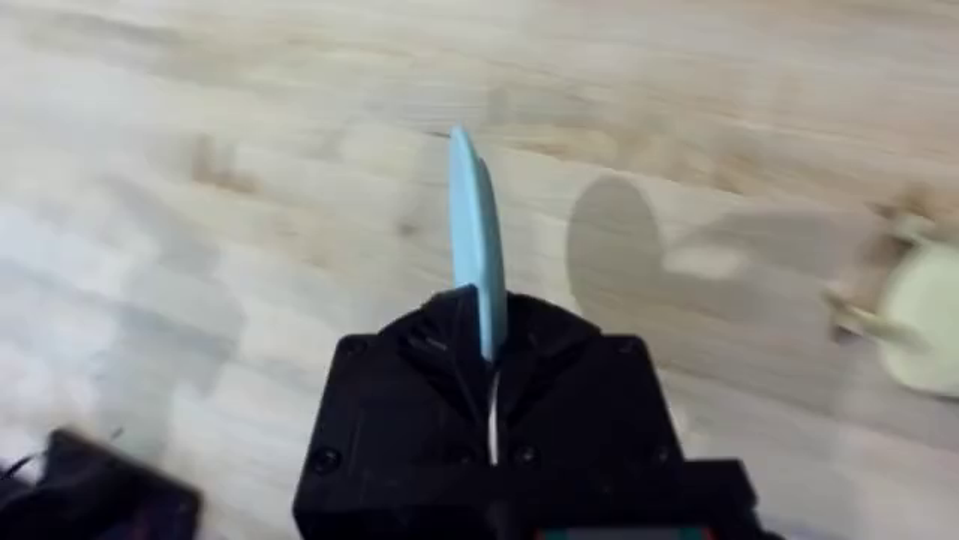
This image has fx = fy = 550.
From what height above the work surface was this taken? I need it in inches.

16.8

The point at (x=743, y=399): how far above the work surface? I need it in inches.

0.0

